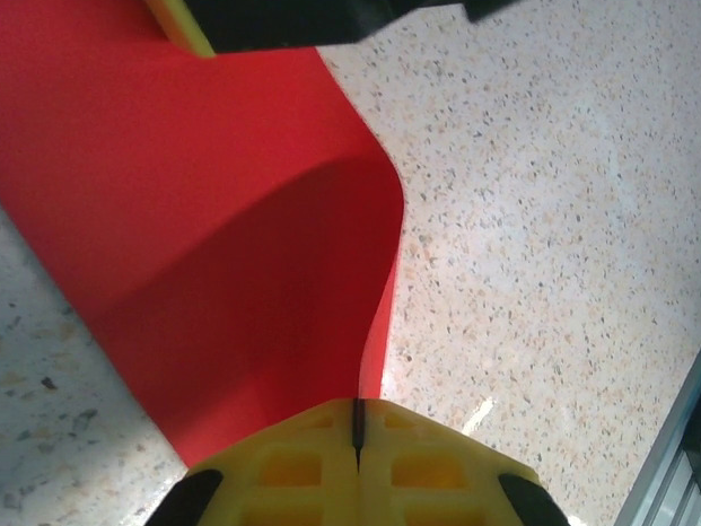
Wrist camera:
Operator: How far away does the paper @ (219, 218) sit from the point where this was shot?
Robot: About 12.3 centimeters.
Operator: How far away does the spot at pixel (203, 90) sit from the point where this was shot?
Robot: About 12.1 centimeters.
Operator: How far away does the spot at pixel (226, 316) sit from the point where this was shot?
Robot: About 12.3 centimeters.
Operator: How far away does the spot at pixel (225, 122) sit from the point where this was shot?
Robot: About 12.4 centimeters.
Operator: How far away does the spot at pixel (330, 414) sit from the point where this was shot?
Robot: About 8.1 centimeters.
